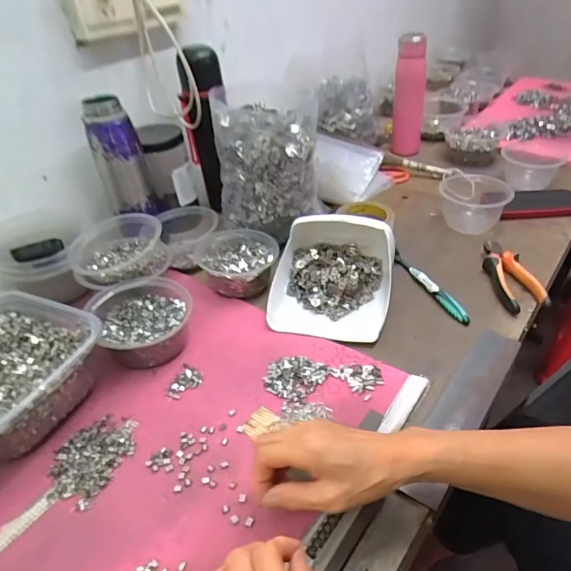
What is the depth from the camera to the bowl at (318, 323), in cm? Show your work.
Edges: (333, 214), (334, 341)
Real span across the view ≈ 16.8 cm
Span in the image = √((334 − 333)² + (341 − 214)²) = 127 px
Focal length ≈ 450 px
Depth = focal length × real span ÷ span in the image = 450 × 16.8 ÷ 127 = 59.5 cm
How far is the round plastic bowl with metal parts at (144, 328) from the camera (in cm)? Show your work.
Edges: (84, 308), (192, 308)
Real span across the view ≈ 12.8 cm
Span in the image = 192 − 84 = 108 px
Depth = focal length × real span ÷ span in the image = 450 × 12.8 ÷ 108 = 53.3 cm
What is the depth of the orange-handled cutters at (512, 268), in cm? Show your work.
Edges: (486, 242), (539, 306)
Real span across the view ≈ 11.9 cm
Span in the image = √((539 − 486)² + (306 − 242)²) = 83 px
Depth = focal length × real span ÷ span in the image = 450 × 11.9 ÷ 83 = 64.5 cm
